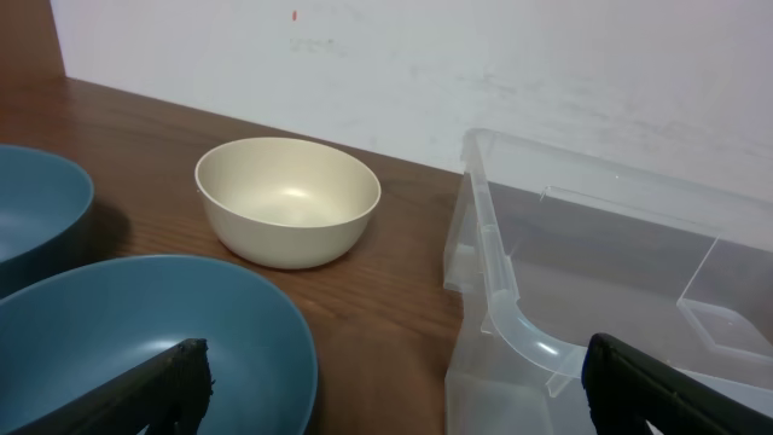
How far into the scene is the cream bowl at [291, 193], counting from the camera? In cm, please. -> 43.9 cm.
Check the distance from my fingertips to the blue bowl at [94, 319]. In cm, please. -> 23.5 cm.
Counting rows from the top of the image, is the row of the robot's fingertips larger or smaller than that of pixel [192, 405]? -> Smaller.
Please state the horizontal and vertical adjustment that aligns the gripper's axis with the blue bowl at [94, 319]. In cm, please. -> 18.2 cm to the left / 9.0 cm down.
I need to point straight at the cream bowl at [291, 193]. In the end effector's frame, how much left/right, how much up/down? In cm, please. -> 10.9 cm to the left / 9.6 cm down.
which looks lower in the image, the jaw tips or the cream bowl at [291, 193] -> The jaw tips.
